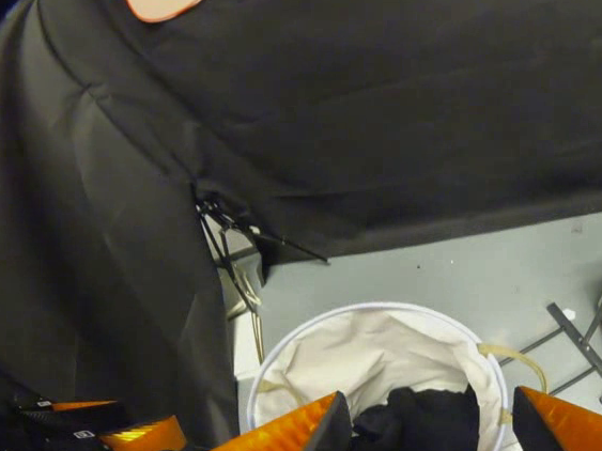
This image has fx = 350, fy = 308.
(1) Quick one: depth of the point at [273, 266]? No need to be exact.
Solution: About 1.46 metres.
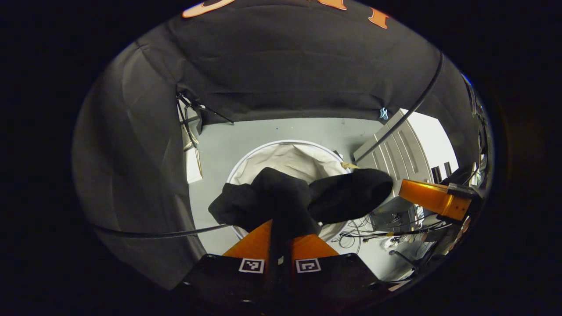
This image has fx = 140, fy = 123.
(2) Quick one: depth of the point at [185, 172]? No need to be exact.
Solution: About 0.88 metres.
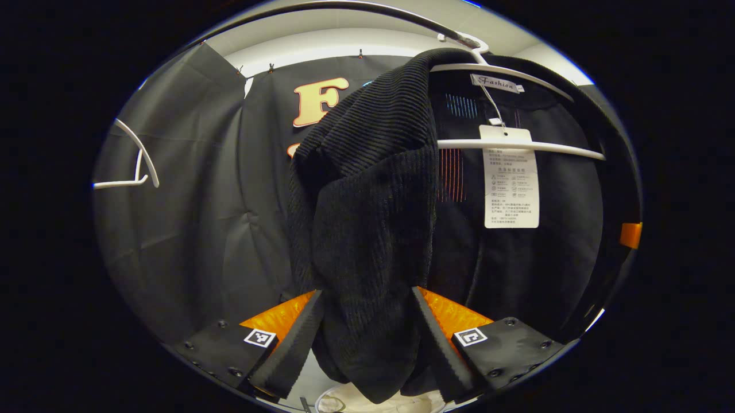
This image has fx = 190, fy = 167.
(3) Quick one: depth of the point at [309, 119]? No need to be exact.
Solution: About 0.82 metres.
